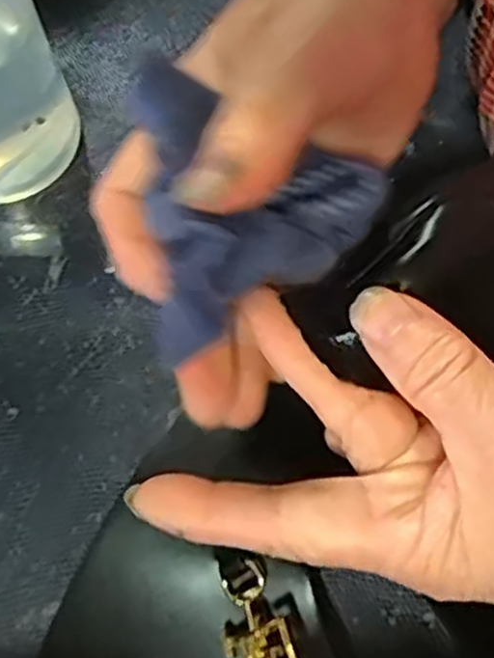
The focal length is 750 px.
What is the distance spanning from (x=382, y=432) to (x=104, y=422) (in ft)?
0.369

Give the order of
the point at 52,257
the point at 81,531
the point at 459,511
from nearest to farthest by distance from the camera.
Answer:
the point at 459,511 < the point at 81,531 < the point at 52,257

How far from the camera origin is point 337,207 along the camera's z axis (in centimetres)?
18.8

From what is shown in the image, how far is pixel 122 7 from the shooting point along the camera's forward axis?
1.111ft

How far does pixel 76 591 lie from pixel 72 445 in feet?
0.153

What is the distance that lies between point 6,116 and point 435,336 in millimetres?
183

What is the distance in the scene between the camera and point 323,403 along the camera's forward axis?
0.654 ft

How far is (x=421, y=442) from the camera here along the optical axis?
7.90 inches

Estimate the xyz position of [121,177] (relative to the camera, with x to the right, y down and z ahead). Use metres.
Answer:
(-0.034, -0.041, 0.198)

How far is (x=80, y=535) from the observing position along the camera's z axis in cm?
25.6

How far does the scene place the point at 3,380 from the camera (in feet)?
0.900

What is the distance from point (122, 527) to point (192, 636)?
0.040 meters

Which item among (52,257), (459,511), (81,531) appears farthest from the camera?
(52,257)

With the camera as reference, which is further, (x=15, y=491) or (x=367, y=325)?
(x=15, y=491)

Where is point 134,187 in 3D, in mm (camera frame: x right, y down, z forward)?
(-30, -38, 196)

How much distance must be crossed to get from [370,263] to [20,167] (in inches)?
6.11

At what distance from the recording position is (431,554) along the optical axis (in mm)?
183

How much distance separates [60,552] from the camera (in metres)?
0.254

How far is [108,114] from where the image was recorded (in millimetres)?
319

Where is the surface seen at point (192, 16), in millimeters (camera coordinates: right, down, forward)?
(-26, -146, 337)

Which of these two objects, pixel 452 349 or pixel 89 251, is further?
pixel 89 251

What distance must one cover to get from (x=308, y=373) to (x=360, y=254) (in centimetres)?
3.8

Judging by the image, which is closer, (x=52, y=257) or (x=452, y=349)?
(x=452, y=349)
